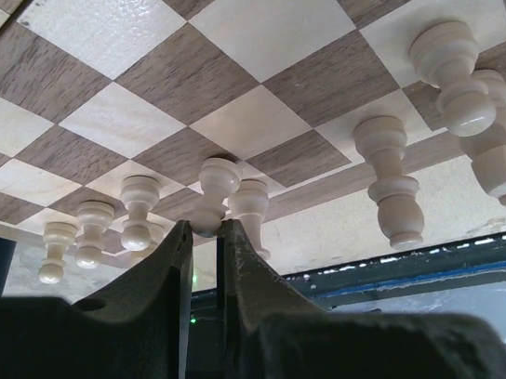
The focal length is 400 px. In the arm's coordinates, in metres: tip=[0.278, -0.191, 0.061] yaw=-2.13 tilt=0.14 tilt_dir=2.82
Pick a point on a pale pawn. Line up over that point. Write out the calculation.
Pale pawn: pixel (379, 133)
Going straight down, the gripper lands at: (212, 204)
Error right in the image ≈ 0.056 m
Error up in the image ≈ 0.035 m
Image right, in the arm's axes = (cos(yaw), sin(yaw)) = (cos(-2.13), sin(-2.13)) = (-0.531, -0.848)
Image up, in the arm's axes = (-sin(yaw), cos(yaw)) = (0.848, -0.531)
Move = error right · image right + error up · image up = 0.056 · (-0.531, -0.848) + 0.035 · (0.848, -0.531) = (0.000, -0.066) m
Goal = tip + move = (0.278, -0.191) + (0.000, -0.066) = (0.278, -0.257) m
Length of the move = √(0.000² + (-0.066)²) = 0.066 m
Lined up to begin with (within 0.02 m)? 0.066 ≥ 0.02, so no
